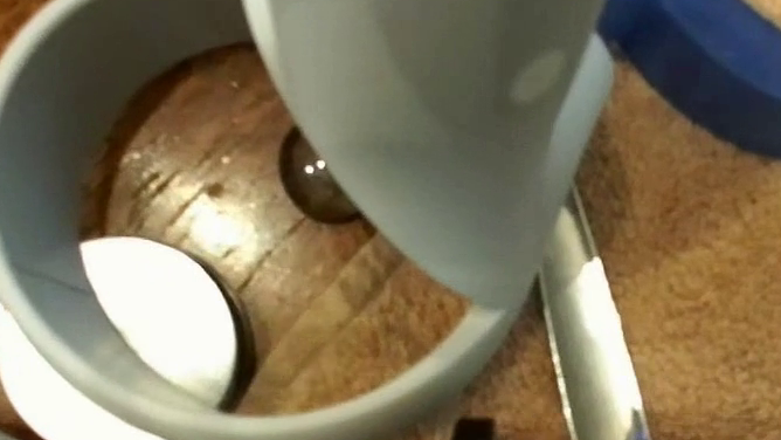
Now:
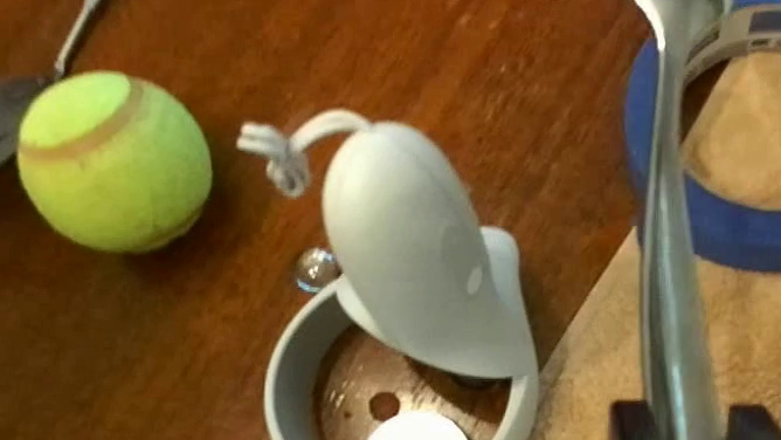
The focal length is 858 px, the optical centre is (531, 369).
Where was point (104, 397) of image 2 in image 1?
out of view
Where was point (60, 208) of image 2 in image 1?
out of view
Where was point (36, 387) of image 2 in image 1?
out of view
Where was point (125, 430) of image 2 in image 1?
out of view
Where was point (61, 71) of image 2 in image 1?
out of view
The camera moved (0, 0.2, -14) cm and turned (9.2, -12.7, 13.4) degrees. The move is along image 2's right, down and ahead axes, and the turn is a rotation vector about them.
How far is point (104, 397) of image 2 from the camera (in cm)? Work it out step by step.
Match in image 1: out of view, so can't triangulate
Estimated depth ≈ 33.1 cm
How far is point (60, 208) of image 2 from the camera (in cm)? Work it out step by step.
Match in image 1: out of view, so can't triangulate
Estimated depth ≈ 29.5 cm
